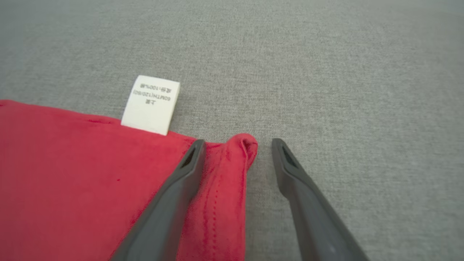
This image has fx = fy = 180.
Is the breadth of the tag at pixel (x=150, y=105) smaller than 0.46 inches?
Nope.
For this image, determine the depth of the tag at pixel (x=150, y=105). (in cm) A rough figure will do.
10 centimetres.
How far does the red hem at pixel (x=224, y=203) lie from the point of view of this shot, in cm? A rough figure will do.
8 centimetres.
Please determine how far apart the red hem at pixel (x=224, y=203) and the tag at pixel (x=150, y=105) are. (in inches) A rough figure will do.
3 inches.
